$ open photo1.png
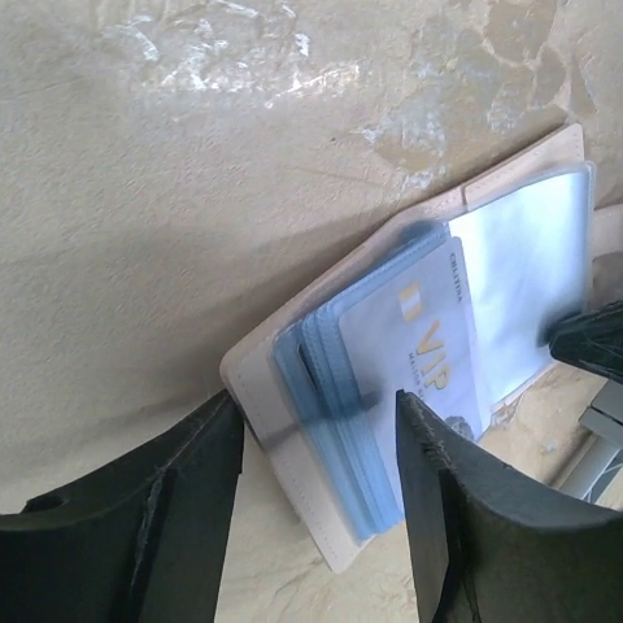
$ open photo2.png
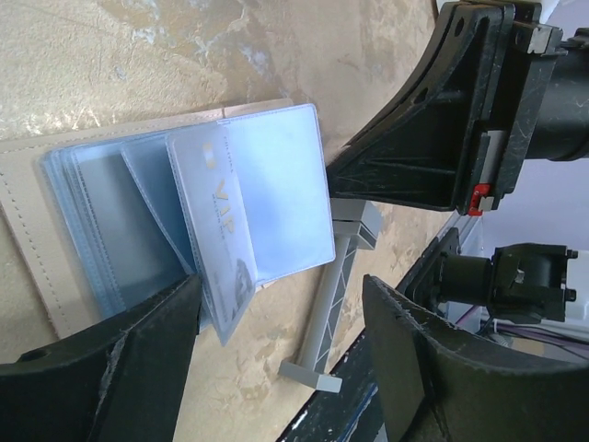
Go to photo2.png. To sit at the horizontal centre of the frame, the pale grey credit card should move right.
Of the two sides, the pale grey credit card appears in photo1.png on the right.
